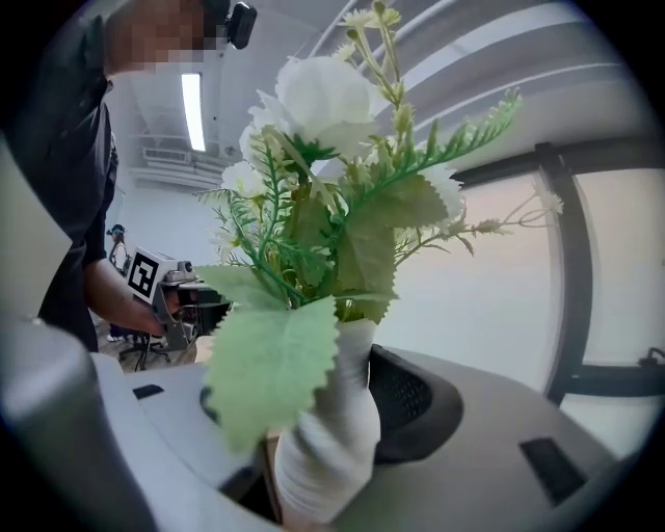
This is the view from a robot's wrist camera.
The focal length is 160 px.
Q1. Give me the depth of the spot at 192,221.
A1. I'd say 2.193 m.

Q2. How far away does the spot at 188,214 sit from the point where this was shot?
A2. It's about 2.148 m away.

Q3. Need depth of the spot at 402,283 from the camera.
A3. That's 0.888 m.

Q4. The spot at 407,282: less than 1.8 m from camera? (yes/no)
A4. yes

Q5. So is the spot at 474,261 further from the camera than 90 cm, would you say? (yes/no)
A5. no

